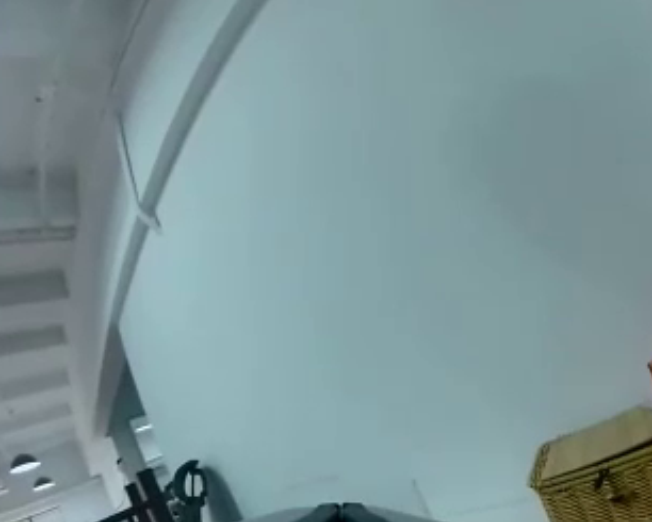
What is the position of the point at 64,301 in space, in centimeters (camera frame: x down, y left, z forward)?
(31.5, 298.1, 313.4)

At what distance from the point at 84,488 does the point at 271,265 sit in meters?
7.119

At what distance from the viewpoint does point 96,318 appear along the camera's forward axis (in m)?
2.103

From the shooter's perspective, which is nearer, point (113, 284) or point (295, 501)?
point (295, 501)

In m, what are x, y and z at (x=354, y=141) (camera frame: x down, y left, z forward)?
(-0.237, -0.055, 0.639)

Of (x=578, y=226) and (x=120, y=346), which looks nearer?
(x=578, y=226)

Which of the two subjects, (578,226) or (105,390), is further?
(105,390)

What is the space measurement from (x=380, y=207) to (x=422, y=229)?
96 millimetres

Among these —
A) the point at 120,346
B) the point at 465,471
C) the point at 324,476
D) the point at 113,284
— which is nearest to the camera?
the point at 465,471

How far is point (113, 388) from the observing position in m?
2.584

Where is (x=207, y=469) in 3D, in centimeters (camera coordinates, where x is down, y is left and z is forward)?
(85.8, 52.1, 113.2)

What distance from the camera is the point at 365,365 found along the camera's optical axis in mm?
610

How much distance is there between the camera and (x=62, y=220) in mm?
2284

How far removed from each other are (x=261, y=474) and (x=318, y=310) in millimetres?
621

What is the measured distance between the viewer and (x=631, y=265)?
0.324 m

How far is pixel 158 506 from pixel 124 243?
222.2 cm

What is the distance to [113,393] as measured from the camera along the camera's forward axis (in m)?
2.648

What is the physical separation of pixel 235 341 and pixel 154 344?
0.724 meters

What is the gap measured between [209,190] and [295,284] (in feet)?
1.559

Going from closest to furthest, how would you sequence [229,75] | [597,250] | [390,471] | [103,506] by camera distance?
[597,250]
[390,471]
[229,75]
[103,506]

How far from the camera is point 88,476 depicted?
4619 mm

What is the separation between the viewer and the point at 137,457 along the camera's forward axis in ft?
11.435

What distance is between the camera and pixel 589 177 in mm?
366
